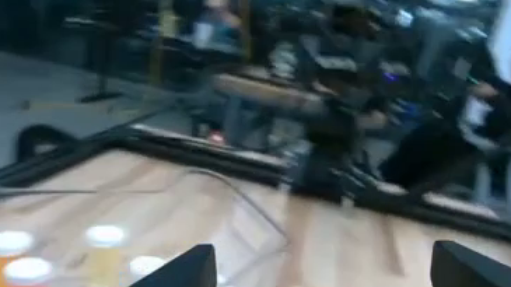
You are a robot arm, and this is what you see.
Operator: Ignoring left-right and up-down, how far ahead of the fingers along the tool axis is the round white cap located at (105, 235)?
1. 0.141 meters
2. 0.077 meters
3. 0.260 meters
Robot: 3
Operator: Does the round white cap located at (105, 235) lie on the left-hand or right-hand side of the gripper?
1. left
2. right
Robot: 1
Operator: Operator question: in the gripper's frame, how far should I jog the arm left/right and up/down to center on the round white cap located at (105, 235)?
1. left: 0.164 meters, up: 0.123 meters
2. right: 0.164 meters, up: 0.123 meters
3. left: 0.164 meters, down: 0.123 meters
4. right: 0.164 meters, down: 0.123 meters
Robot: 3
